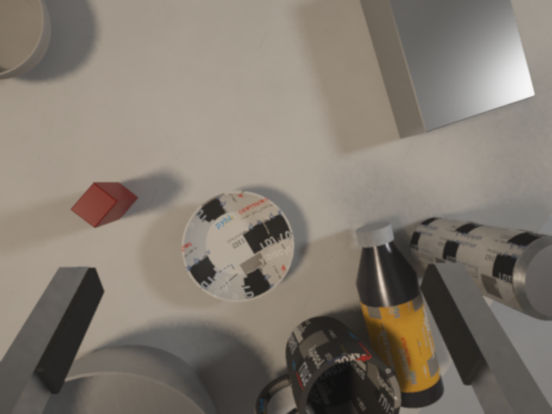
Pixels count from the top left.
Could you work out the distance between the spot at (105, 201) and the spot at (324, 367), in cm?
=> 18.9 centimeters.
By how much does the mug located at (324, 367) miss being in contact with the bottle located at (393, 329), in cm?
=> 0.7 centimeters.
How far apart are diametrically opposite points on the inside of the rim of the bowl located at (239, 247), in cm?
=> 8.8 centimeters.
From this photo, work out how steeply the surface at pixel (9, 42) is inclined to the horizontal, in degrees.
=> 0°.
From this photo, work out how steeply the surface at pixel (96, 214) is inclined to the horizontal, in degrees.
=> 0°.
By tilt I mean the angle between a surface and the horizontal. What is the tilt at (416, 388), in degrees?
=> 15°.
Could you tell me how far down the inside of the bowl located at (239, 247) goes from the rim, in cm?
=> 1.9 centimeters.
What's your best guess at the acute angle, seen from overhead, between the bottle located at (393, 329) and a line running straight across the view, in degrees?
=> 74°.
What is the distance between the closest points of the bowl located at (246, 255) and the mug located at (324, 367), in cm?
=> 4.8 centimeters.
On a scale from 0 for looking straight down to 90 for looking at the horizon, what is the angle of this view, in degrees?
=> 9°.
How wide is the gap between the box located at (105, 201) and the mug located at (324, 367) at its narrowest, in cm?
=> 17.8 centimeters.
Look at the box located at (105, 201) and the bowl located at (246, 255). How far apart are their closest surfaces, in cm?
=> 4.7 centimeters.
